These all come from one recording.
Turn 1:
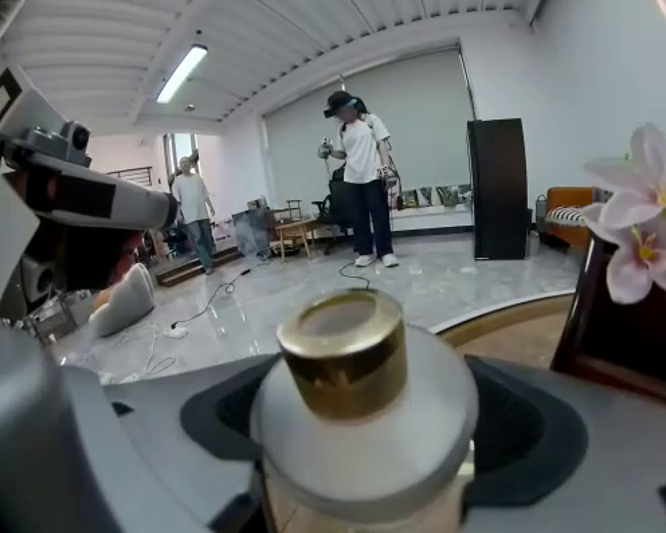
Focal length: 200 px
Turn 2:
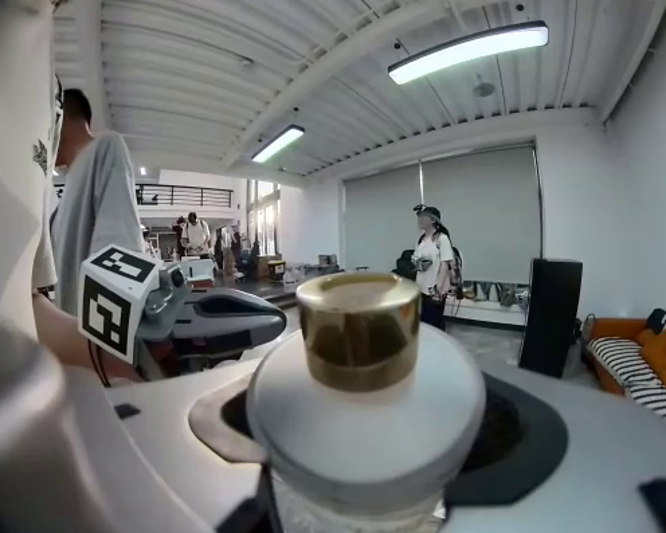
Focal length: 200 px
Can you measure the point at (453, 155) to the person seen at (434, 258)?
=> 6.9 ft.
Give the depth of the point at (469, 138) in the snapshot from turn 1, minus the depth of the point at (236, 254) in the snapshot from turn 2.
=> -18.2 ft.
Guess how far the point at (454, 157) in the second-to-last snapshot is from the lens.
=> 7.2 ft.
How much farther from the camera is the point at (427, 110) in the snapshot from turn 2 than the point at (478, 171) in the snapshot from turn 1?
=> 3.1 ft.
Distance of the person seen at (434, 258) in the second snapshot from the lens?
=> 5.7 ft.
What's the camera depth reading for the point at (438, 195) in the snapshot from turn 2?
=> 9.5 ft.
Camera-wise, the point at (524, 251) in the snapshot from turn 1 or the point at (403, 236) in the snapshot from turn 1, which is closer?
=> The point at (524, 251) in the snapshot from turn 1.
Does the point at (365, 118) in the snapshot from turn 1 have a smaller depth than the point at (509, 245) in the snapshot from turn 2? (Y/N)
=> Y.
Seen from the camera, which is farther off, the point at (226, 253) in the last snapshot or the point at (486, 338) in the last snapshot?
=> The point at (226, 253) in the last snapshot.
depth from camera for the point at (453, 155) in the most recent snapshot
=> 8.5 ft.
